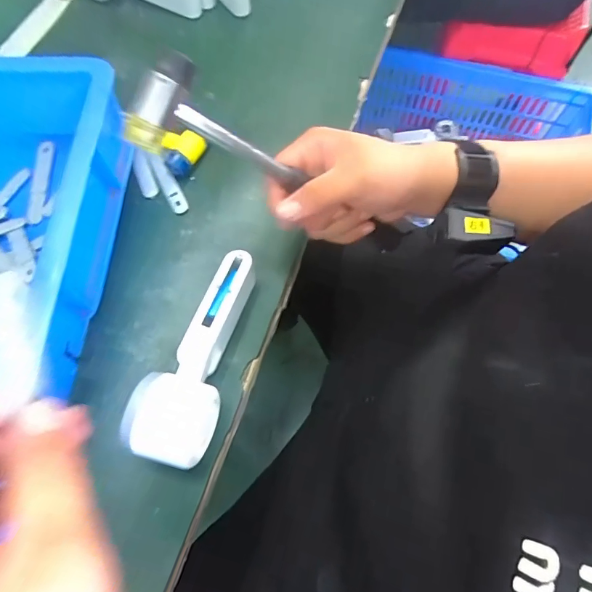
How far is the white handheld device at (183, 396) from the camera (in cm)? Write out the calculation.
Opposite edges: (234, 250), (163, 465)
Actual size ~ 18.2 cm
Size in the image = sqrt((234 - 163)**2 + (465 - 250)**2) = 226 px
Focal length ~ 410 px
Distance from the camera = focal length * actual size / size in the image = 410 * 18.2 / 226 = 33.0 cm
